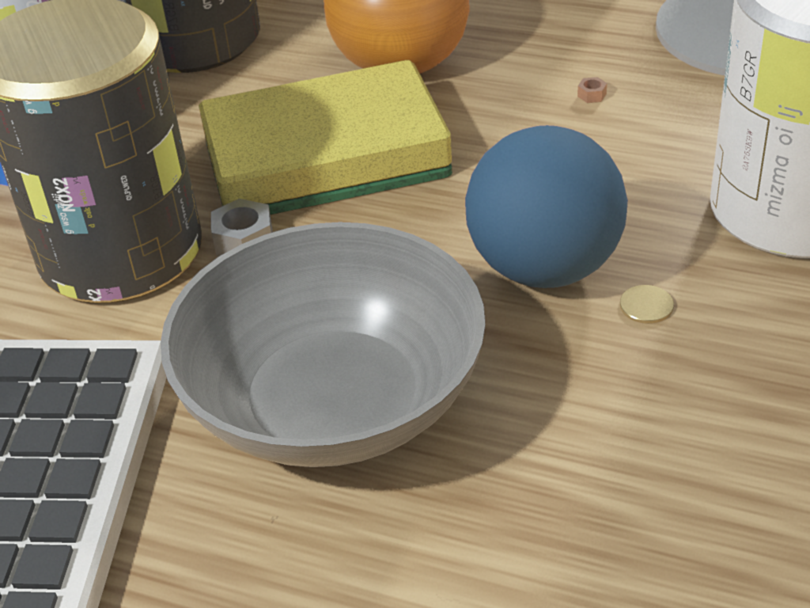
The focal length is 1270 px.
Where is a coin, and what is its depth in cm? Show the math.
Position in the image: (646, 304)
Opposite edges: (620, 304), (673, 304)
Size in the image = 673 - 620 = 53 px
True size ~ 2.1 cm
Depth = focal length * true size / size in the image = 1270 * 2.1 / 53 = 50.3 cm
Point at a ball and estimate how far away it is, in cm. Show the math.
Position in the image: (546, 207)
Opposite edges: (546, 125), (546, 287)
Size in the image = 287 - 125 = 162 px
True size ~ 6.5 cm
Depth = focal length * true size / size in the image = 1270 * 6.5 / 162 = 51.0 cm
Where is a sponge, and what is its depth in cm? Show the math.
Position in the image: (327, 138)
Opposite edges: (211, 162), (441, 115)
Size in the image = sqrt((441 - 211)**2 + (162 - 115)**2) = 235 px
True size ~ 10.8 cm
Depth = focal length * true size / size in the image = 1270 * 10.8 / 235 = 58.4 cm
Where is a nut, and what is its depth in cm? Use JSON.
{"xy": [592, 89], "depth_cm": 63.1}
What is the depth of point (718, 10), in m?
0.69
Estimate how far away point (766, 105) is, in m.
0.49
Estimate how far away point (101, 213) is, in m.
0.51
